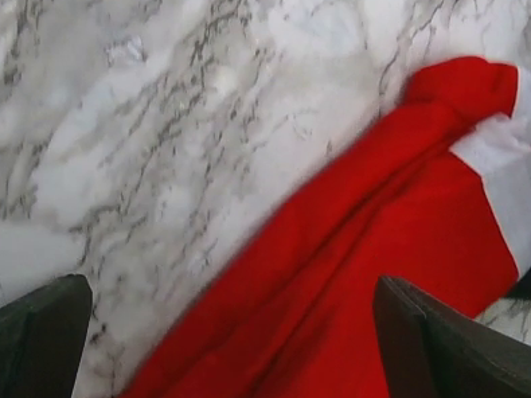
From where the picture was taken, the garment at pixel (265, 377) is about 180mm away.
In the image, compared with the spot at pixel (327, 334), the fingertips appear higher.
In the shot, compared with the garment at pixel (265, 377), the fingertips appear higher.
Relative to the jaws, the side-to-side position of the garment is 11mm right.
